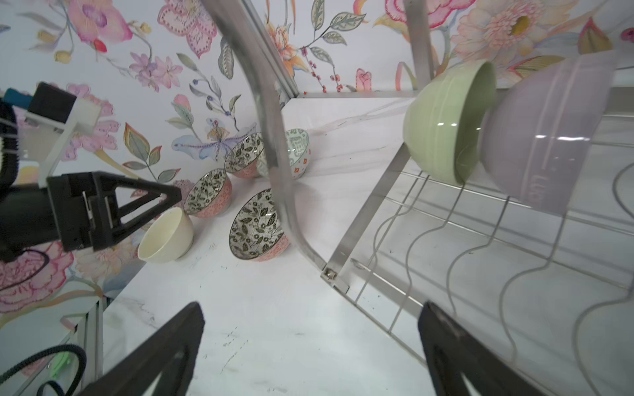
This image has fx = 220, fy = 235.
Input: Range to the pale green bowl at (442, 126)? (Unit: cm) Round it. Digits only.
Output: 19
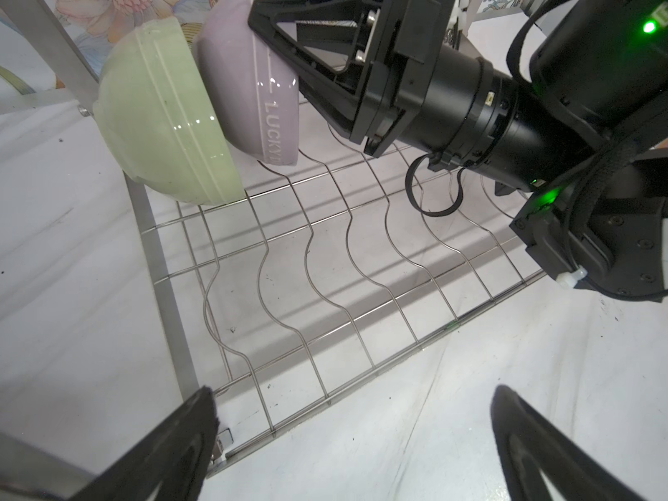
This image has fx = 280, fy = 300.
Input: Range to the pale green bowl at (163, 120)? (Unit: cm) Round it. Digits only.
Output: 16
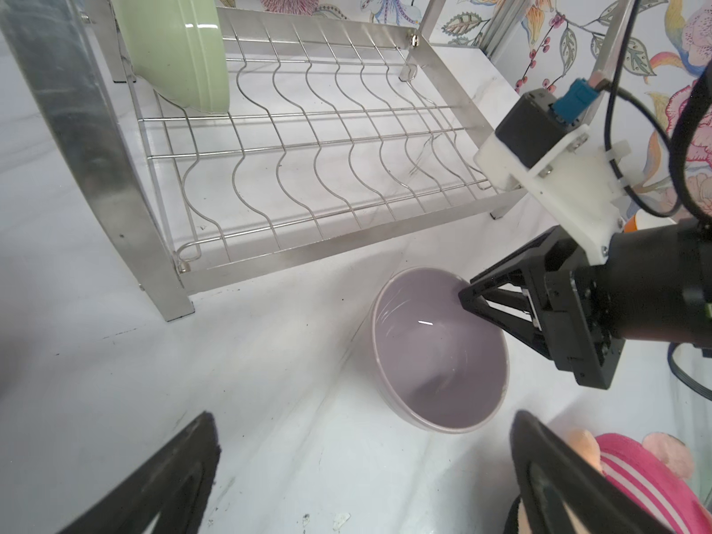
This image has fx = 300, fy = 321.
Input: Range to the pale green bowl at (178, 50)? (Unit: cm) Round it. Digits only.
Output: 22
